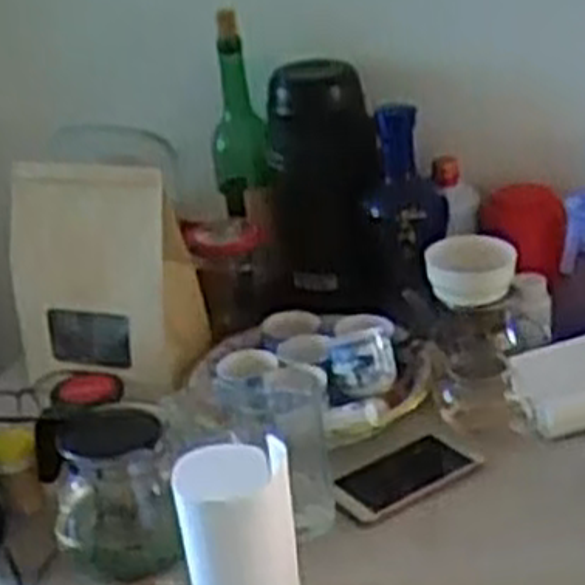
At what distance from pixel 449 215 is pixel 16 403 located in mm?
468

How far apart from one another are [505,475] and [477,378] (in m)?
0.108

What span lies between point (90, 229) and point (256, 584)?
0.447 metres

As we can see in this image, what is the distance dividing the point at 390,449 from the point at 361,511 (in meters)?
0.095

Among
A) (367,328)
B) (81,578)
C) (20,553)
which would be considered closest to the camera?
(81,578)

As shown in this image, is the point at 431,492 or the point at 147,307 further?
the point at 147,307

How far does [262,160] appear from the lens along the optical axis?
126.7 centimetres

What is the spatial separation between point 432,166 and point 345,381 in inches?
10.20

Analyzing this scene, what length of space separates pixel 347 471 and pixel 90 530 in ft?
0.819

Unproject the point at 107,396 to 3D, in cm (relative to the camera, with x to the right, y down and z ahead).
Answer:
(-16.3, 9.2, 105.6)

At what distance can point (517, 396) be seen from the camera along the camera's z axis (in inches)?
43.30

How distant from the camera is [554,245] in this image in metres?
1.230

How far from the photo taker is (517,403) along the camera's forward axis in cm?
109.7

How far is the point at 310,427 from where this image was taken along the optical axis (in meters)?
1.000

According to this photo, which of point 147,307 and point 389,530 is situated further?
point 147,307

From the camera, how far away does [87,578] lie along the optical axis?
0.964m

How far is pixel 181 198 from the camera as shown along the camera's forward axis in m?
1.403

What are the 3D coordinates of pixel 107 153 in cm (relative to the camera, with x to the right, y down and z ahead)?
(-20.1, -15.0, 132.2)

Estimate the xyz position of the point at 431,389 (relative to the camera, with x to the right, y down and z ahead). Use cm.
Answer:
(13.1, 9.2, 112.6)

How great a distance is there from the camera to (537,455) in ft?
3.504

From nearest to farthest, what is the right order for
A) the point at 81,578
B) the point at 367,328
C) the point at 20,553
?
the point at 81,578 < the point at 20,553 < the point at 367,328

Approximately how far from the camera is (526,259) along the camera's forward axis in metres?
1.229

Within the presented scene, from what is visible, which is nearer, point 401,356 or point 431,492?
point 431,492
